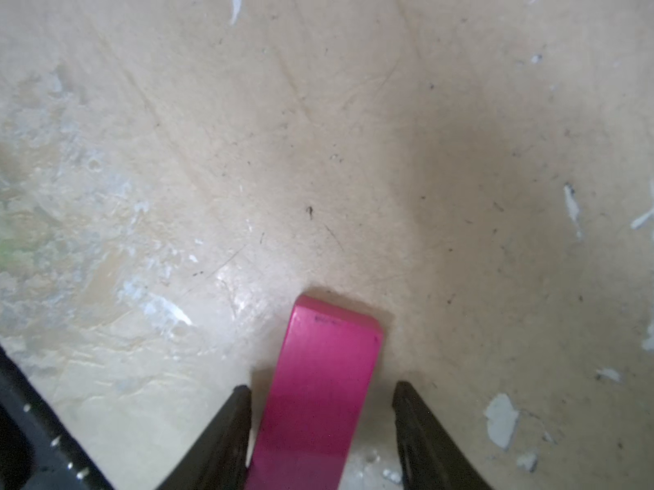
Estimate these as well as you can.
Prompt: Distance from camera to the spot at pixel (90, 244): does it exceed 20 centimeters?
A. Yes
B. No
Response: B

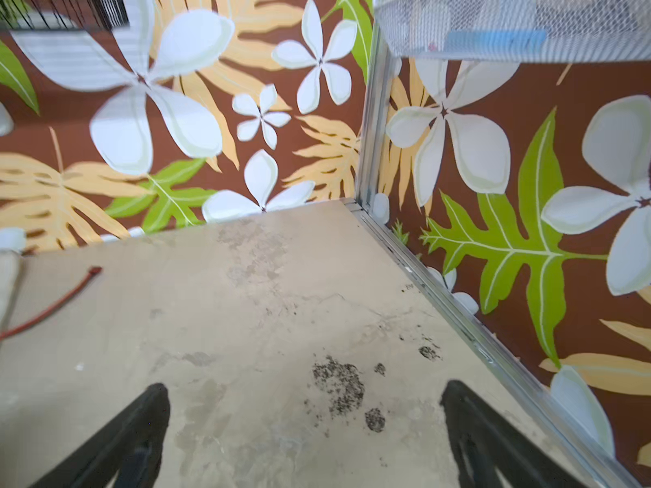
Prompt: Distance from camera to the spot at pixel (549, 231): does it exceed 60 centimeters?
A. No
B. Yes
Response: A

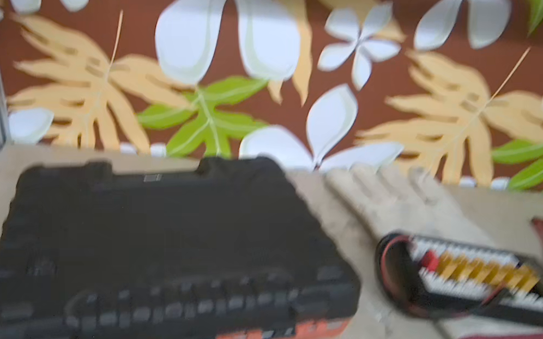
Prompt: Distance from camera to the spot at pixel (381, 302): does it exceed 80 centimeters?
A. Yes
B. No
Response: B

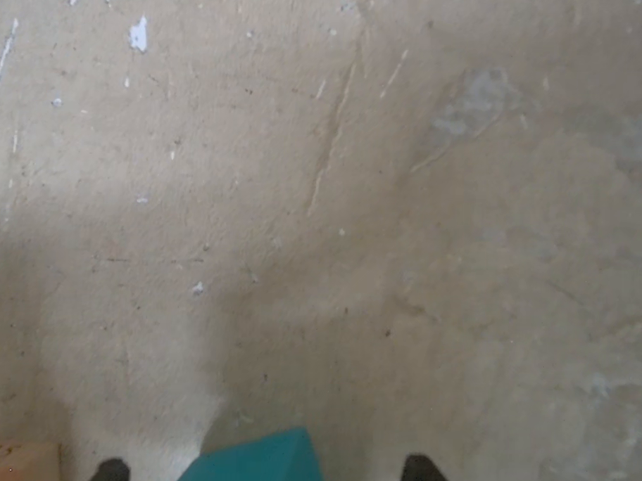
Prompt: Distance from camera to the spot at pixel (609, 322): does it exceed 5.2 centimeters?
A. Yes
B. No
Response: A

